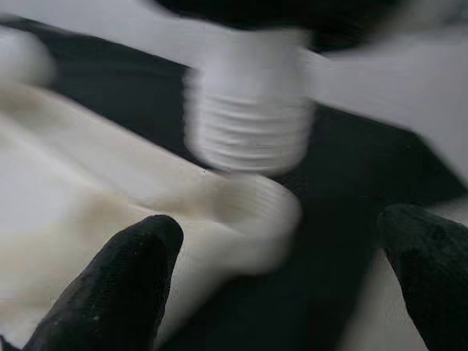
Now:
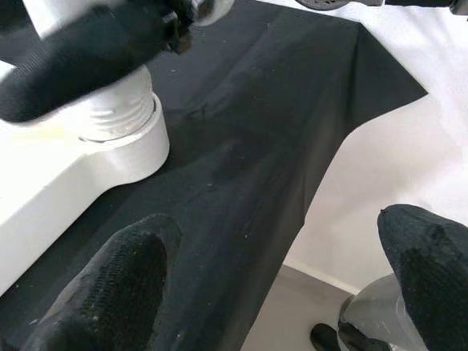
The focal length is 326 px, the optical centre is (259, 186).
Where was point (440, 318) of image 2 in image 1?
on the gripper
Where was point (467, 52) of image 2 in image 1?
out of view
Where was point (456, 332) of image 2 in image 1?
on the gripper
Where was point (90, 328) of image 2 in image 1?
on the gripper
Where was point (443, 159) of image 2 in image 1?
out of view
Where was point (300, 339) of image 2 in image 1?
out of view
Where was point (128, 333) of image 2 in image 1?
on the gripper
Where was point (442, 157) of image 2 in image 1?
out of view
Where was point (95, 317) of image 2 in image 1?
on the gripper
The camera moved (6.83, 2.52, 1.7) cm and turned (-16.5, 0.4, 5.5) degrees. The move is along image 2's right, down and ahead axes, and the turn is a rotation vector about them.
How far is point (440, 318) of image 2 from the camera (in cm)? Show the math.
Match in image 1: it moves with the camera, so can't triangulate
Depth: about 7.2 cm
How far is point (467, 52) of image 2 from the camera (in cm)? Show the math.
Match in image 1: out of view, so can't triangulate
Depth: about 33.0 cm
